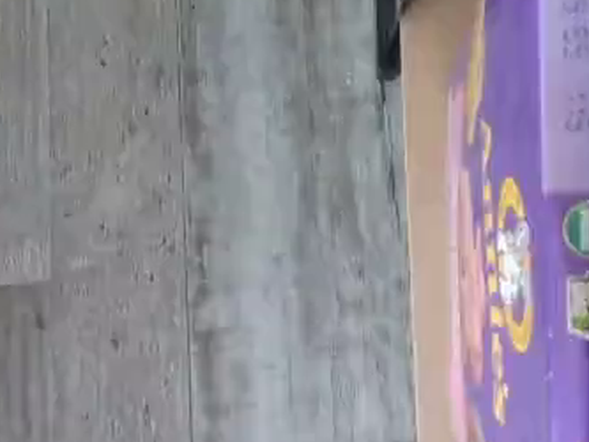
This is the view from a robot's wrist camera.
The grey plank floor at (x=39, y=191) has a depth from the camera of 46 cm.
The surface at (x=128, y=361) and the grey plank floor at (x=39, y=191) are 8 cm apart.
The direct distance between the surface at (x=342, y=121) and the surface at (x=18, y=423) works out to 19 cm.
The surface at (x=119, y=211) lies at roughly 45 cm from the camera.
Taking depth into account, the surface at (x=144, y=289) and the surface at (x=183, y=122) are 7 cm apart.
